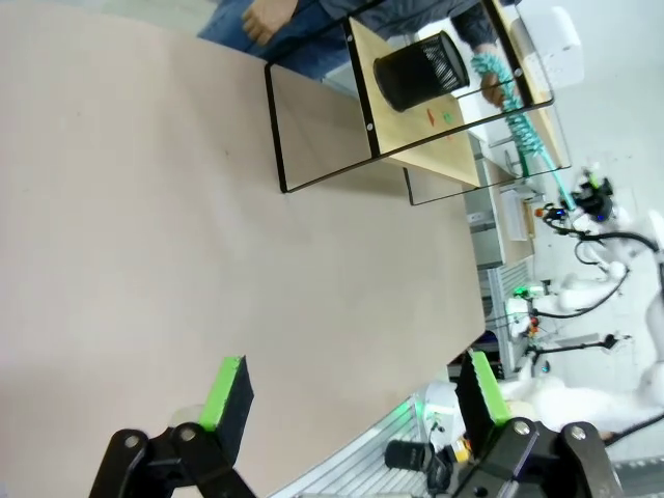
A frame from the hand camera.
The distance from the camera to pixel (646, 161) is 254 cm.
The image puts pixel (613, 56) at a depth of 232 cm.
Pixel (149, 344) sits 33 cm from the camera.
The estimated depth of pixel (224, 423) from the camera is 10 cm.
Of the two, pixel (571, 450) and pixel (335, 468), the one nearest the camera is pixel (571, 450).
